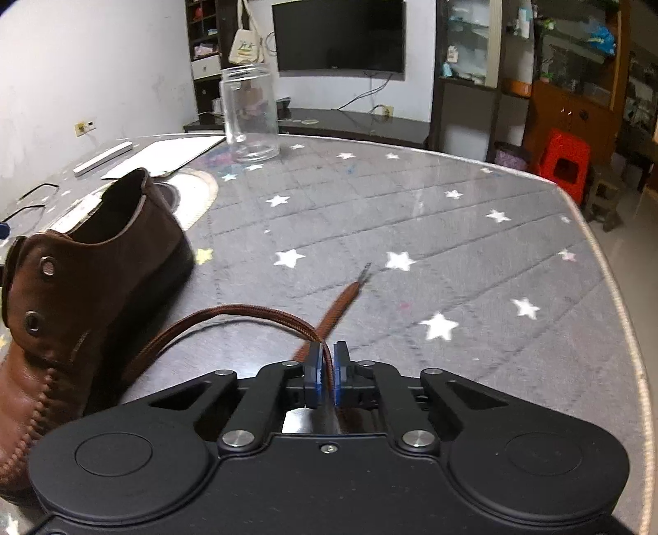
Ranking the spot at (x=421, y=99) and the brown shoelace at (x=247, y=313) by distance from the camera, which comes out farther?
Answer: the spot at (x=421, y=99)
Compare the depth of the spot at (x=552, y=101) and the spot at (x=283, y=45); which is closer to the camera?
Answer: the spot at (x=552, y=101)
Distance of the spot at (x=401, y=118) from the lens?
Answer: 2.04 metres
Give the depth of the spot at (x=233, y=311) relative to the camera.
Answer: 0.20 metres
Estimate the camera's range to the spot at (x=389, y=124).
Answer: 1.91 metres
